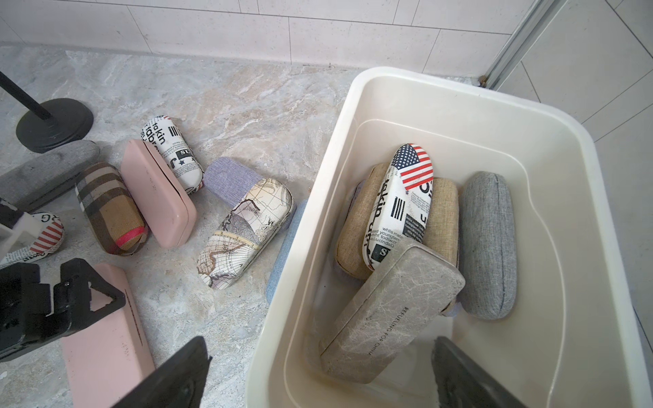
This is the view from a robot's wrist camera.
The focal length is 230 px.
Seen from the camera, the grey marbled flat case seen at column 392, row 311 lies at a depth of 217 mm.
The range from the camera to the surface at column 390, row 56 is 511 mm.
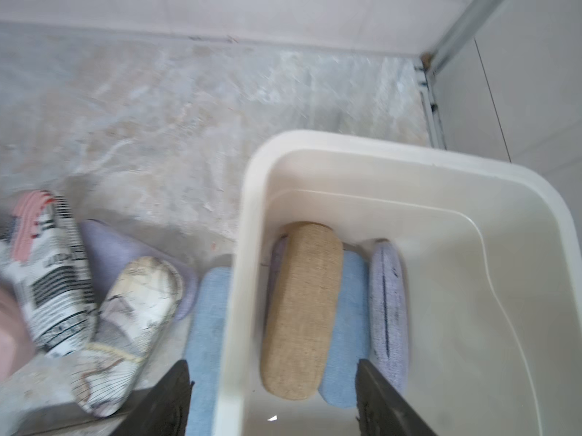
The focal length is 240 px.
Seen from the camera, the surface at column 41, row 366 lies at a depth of 234 mm.
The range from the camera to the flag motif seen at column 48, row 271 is 204 mm.
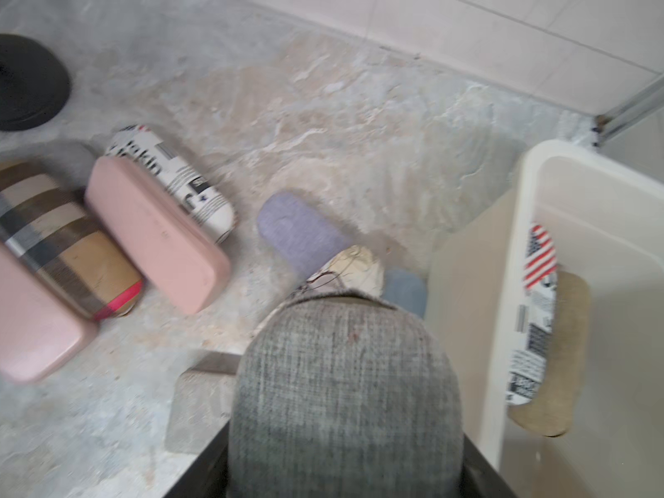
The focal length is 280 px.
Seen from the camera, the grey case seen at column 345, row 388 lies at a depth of 61 mm.
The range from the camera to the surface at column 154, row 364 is 290 mm.
